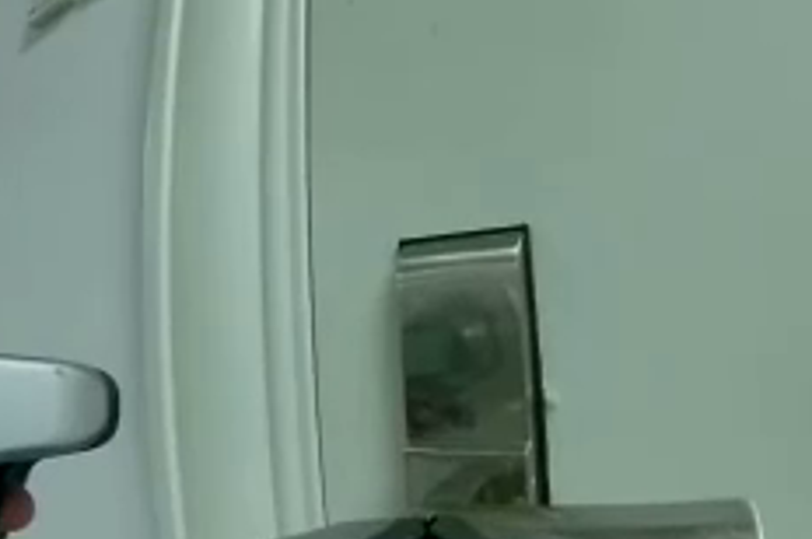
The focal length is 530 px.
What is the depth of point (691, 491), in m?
0.202
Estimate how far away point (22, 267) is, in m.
0.433
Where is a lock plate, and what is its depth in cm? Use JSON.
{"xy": [467, 365], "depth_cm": 24.1}
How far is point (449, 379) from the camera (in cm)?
24.5
